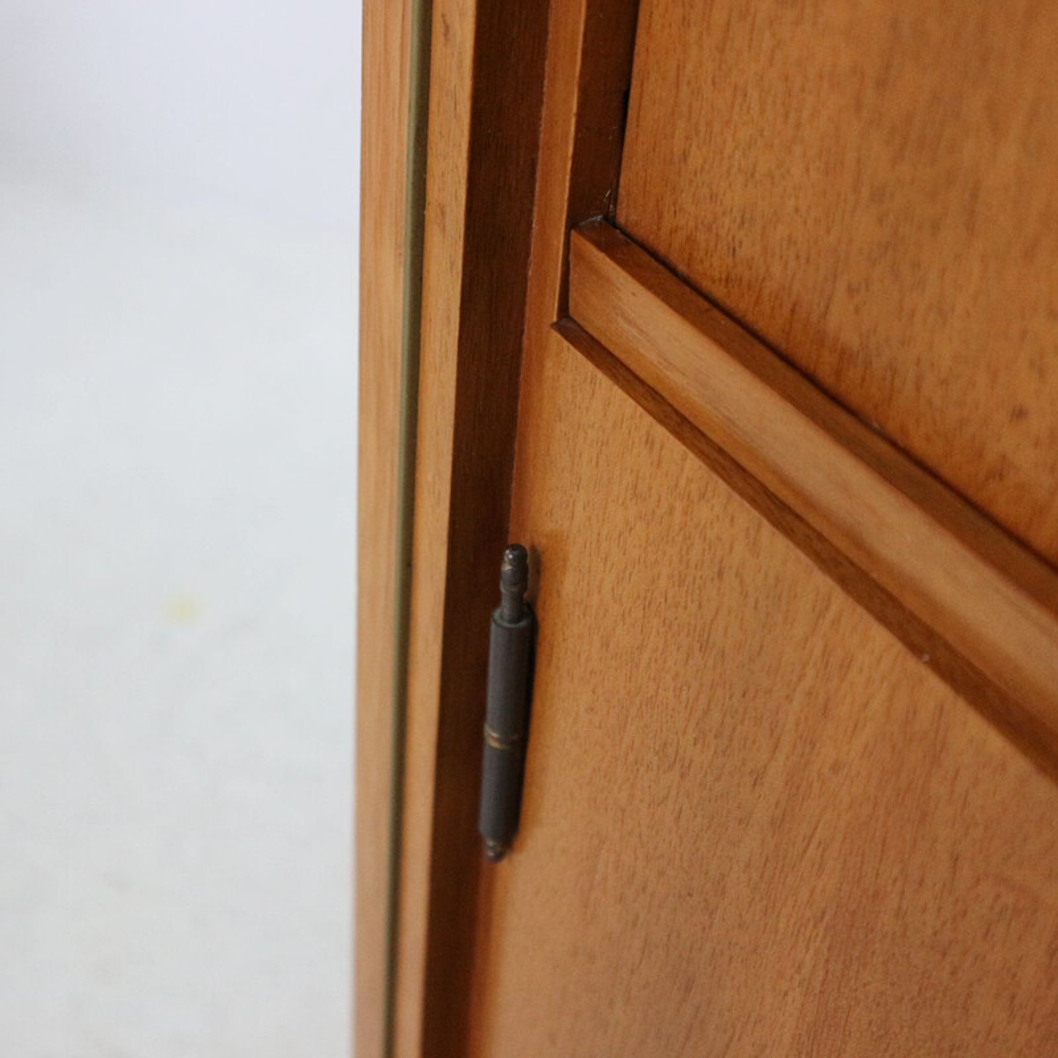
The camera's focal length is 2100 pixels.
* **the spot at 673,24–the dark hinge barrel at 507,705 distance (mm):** 163
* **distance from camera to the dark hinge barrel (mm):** 473
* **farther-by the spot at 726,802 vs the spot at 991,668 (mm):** 63
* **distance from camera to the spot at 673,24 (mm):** 381
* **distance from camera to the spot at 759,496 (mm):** 383
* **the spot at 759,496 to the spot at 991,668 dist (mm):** 56
